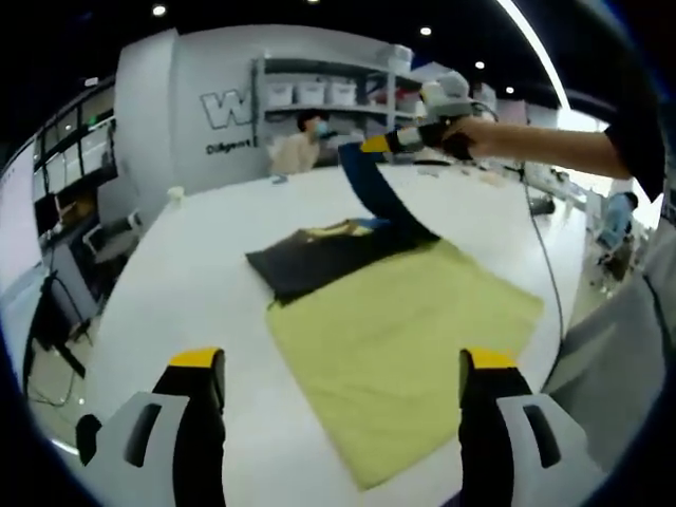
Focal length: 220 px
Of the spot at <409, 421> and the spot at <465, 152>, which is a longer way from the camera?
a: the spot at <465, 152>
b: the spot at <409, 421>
a: the spot at <465, 152>
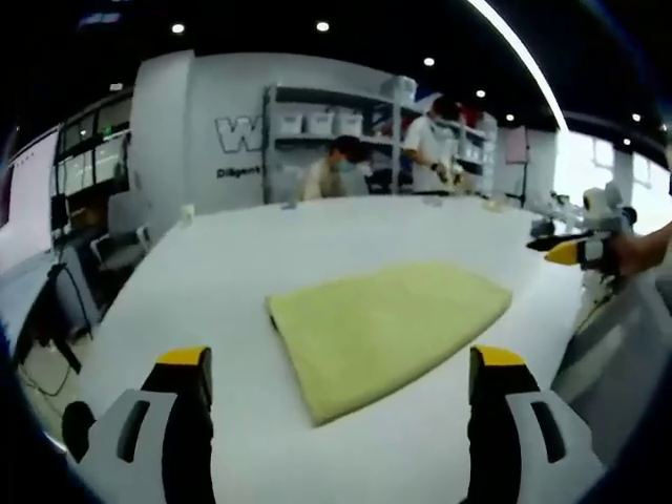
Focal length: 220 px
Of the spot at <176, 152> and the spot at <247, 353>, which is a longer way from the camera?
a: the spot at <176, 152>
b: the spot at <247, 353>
a: the spot at <176, 152>
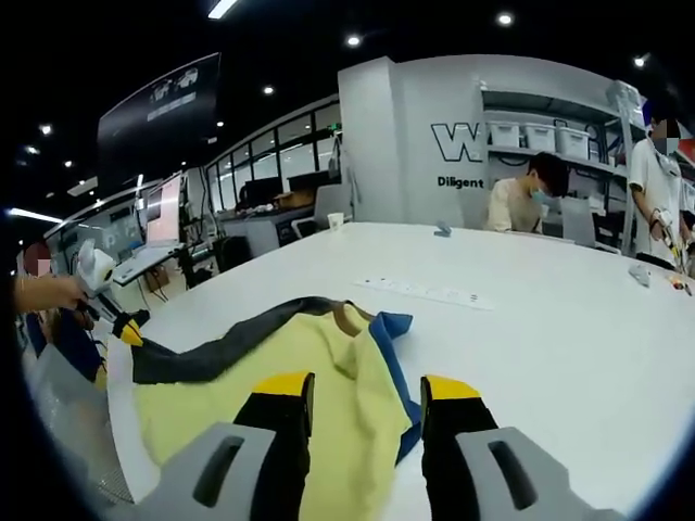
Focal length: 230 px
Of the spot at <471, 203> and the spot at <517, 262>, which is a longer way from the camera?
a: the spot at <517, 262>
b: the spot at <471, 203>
b: the spot at <471, 203>
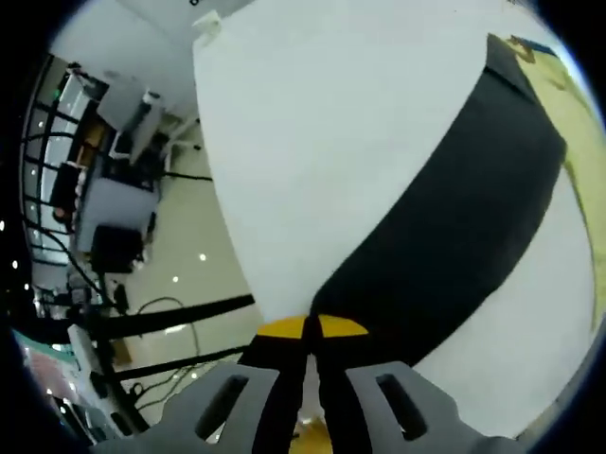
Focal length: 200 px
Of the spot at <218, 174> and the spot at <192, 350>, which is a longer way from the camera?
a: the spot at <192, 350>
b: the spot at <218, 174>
a: the spot at <192, 350>
